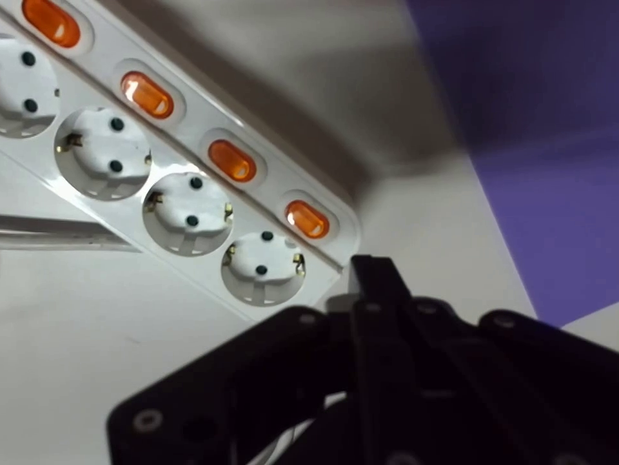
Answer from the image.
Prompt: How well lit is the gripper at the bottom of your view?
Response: Very dark, almost silhouetted

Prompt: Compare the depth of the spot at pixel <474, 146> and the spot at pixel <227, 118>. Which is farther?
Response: spot at pixel <474, 146>

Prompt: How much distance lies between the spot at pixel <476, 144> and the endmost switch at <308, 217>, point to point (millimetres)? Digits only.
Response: 96

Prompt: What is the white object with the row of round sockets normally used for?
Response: It is used to supply electricity to several plugged-in devices at once.

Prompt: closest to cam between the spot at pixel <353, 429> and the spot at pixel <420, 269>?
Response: spot at pixel <353, 429>

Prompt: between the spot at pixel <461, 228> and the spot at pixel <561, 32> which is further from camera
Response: spot at pixel <461, 228>

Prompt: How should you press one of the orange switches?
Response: Gently, with a closed fingertip

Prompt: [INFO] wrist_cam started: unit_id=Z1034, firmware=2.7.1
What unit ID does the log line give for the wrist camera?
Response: The log line gives the unit ID as Z1034.

